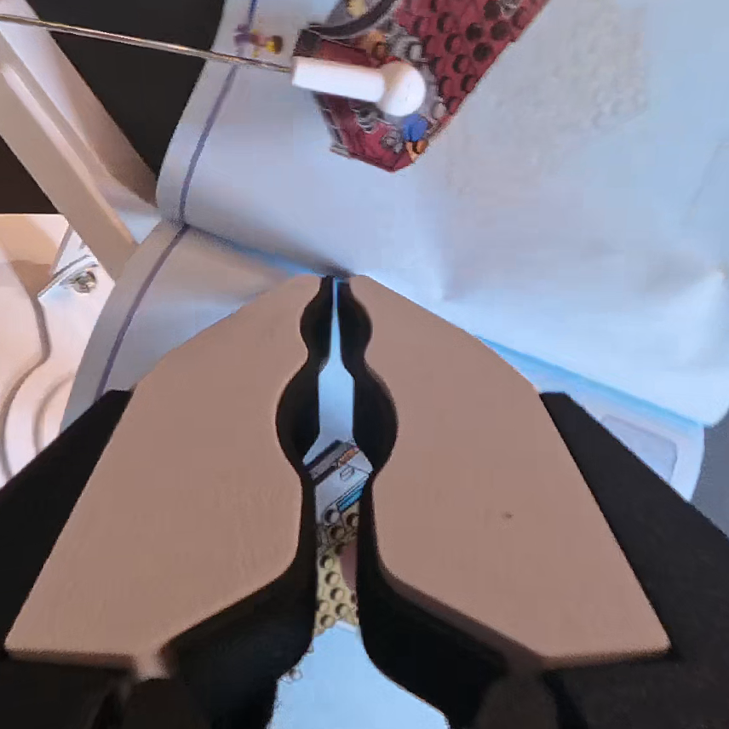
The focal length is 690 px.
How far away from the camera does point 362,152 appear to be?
5.26 inches

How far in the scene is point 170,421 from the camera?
90 millimetres

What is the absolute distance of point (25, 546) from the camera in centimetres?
7.4

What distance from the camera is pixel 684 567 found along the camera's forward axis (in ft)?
0.243

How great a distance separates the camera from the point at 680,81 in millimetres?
120

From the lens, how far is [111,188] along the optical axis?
14.5 cm

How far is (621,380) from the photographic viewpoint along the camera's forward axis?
0.450 feet

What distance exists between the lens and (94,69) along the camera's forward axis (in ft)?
0.475
